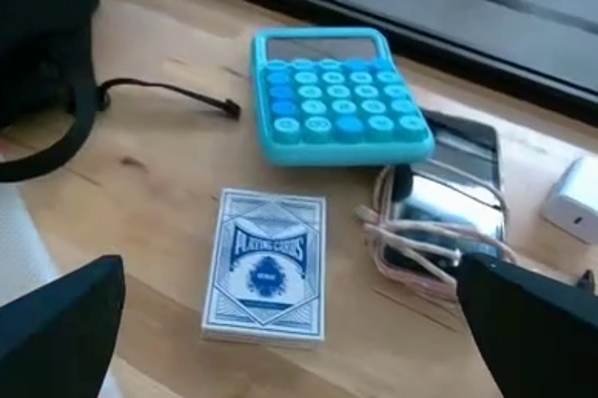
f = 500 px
(1) Would the white charger have to move rightward in the picture to reach its centre?
Solution: no
(2) A speaker who always confuses left and right asks for 'the right one' of the blue calculator and the white charger in this picture. Which do they actually want, the blue calculator or the white charger?
Solution: the blue calculator
(3) Cropping in from just one edge, from which edge, bottom or top, would the blue calculator survive longer than the white charger?
Solution: bottom
(4) If the gripper must move toward the blue calculator, should it shift right or left in this view?
Solution: right
